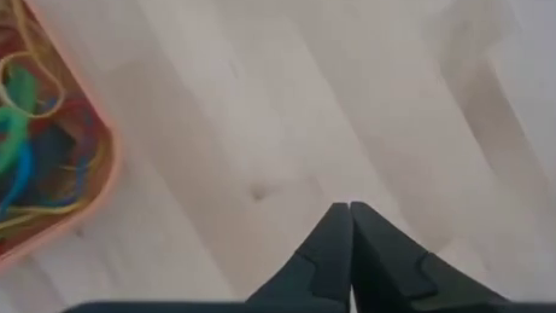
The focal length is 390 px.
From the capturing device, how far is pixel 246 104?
291mm

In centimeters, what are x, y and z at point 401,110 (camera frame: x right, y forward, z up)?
(10.1, 31.5, 3.7)

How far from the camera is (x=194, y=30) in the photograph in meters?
0.29

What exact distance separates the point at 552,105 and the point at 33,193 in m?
0.42

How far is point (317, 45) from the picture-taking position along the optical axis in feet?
1.00

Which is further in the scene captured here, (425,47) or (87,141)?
(425,47)

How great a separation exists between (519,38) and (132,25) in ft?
1.07

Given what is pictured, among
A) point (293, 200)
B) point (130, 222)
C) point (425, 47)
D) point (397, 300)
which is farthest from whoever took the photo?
point (425, 47)

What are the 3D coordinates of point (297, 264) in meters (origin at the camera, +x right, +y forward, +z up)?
(0.004, 0.071, -0.019)

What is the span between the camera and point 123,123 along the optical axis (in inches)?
10.77

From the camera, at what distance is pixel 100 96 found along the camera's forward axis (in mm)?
271

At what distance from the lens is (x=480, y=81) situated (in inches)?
13.06

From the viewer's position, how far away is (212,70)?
0.29m

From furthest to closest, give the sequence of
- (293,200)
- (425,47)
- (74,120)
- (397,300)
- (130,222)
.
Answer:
(425,47) > (293,200) > (130,222) > (74,120) > (397,300)

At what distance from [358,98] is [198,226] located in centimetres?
15.6

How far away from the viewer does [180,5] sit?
0.28 meters

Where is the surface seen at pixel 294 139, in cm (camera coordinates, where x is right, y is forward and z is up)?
(1.3, 29.7, 1.3)

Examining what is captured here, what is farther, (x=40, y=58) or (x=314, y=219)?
(x=314, y=219)

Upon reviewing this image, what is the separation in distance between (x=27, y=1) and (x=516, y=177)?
395 mm

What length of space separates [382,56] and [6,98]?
0.854 ft

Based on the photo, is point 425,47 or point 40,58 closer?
point 40,58

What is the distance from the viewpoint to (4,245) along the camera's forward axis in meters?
0.24

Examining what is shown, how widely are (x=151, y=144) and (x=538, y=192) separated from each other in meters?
0.33
